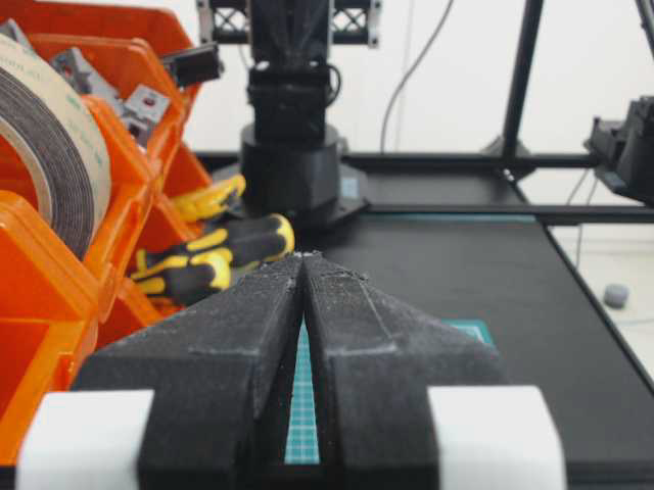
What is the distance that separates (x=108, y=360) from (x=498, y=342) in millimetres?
78

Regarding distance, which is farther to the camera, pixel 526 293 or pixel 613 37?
pixel 613 37

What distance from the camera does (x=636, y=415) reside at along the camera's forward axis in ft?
0.293

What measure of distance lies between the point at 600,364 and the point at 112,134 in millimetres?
256

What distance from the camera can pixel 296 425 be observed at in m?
0.525

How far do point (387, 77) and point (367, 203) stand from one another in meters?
1.257

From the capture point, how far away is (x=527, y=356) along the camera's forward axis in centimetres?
10.8

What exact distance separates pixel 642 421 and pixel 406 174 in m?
0.913

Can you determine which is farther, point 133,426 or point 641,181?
point 641,181

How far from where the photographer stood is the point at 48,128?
0.770ft

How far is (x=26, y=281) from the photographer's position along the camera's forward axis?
213 millimetres

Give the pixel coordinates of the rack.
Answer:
(41, 265)

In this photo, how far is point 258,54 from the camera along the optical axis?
732mm

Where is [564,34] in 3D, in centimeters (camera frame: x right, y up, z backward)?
(75.5, 62.6, -195.8)

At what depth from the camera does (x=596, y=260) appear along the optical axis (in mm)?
2289

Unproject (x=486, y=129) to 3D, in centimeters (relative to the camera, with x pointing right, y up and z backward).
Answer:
(56.5, 36.8, -213.4)

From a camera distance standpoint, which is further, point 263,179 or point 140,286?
point 263,179

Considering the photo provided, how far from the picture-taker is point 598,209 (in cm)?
87.3
